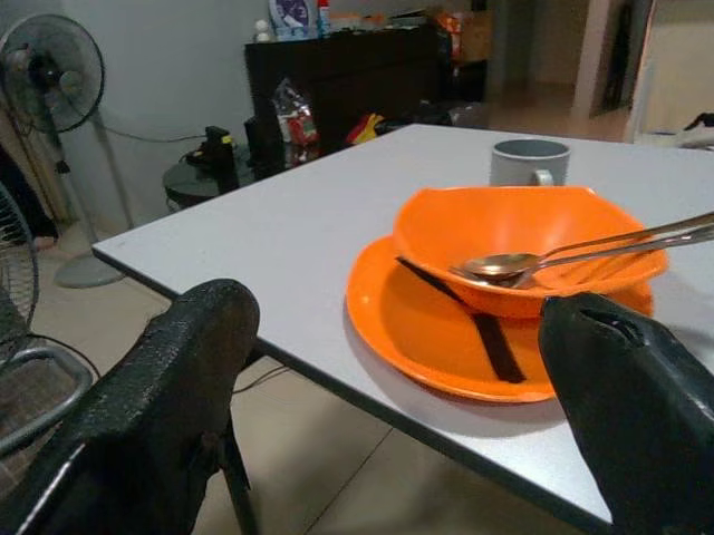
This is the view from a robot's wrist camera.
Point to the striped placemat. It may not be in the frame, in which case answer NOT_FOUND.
NOT_FOUND
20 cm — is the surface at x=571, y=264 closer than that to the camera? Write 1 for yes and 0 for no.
0
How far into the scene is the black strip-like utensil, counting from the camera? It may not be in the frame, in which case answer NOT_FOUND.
30.6 cm
